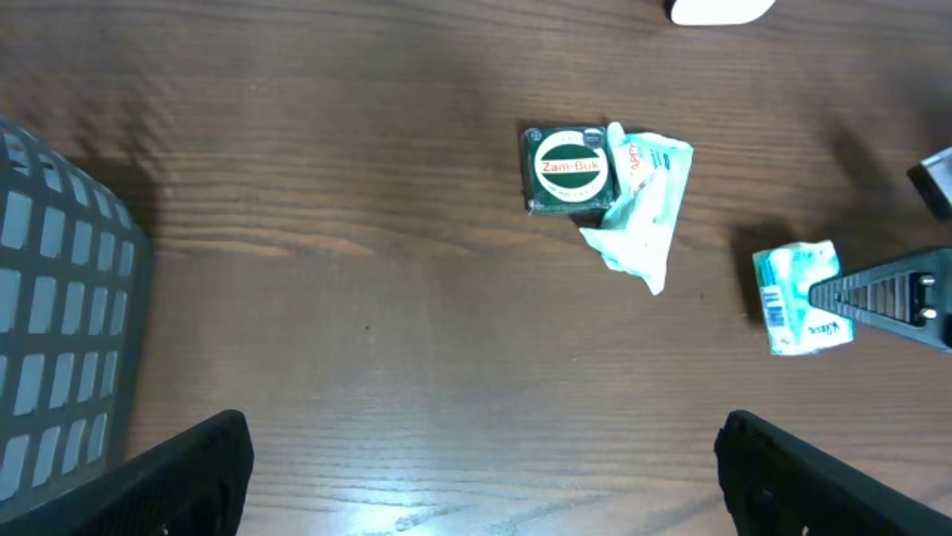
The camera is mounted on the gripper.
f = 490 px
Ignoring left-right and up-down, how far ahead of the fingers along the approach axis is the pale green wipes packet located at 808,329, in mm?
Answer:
227 mm
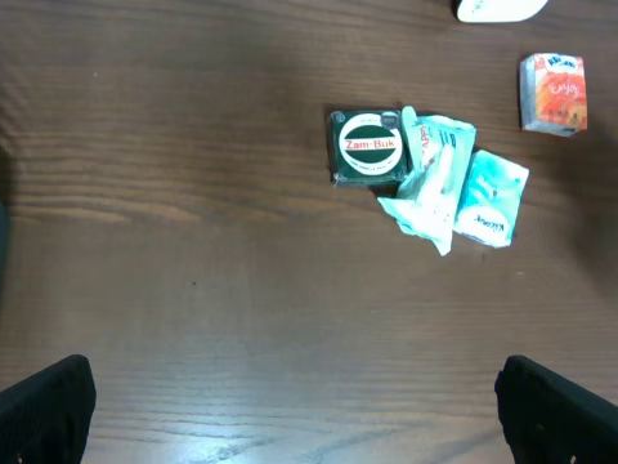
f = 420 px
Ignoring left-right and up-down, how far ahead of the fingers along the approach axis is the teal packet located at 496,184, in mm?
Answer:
274 mm
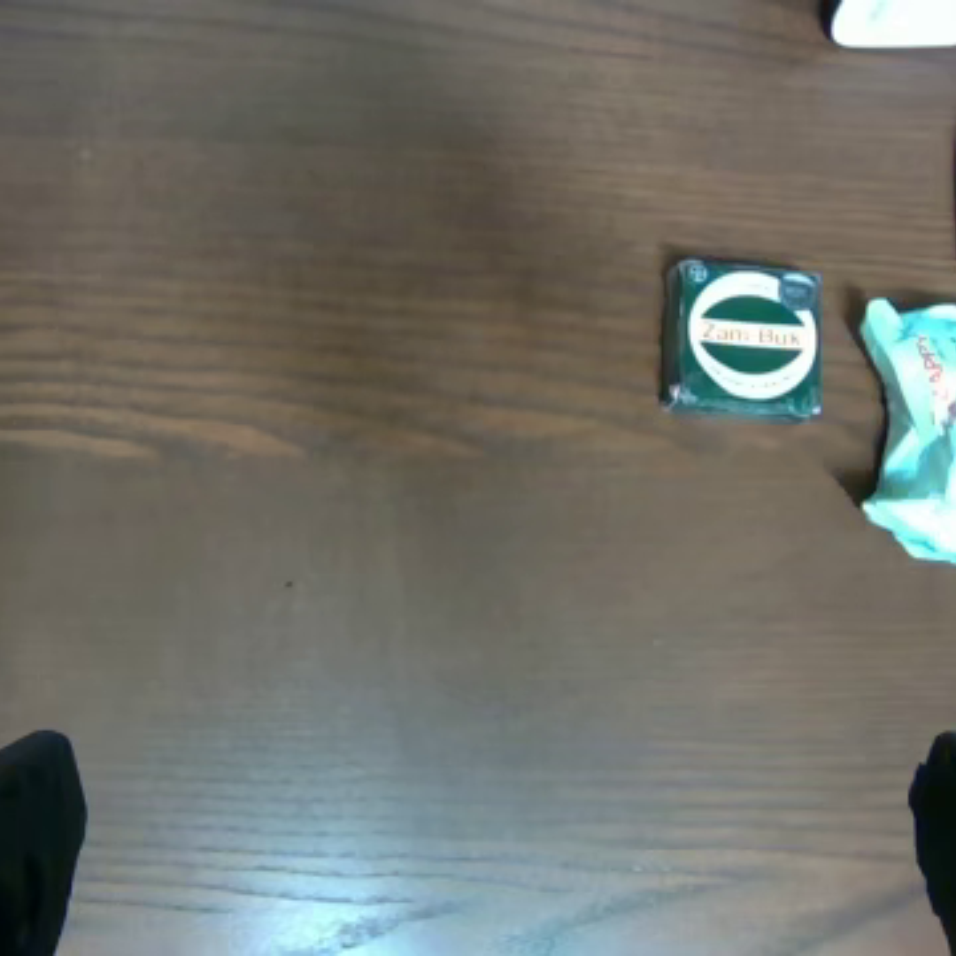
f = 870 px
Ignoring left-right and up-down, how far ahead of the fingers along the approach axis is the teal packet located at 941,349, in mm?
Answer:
286 mm
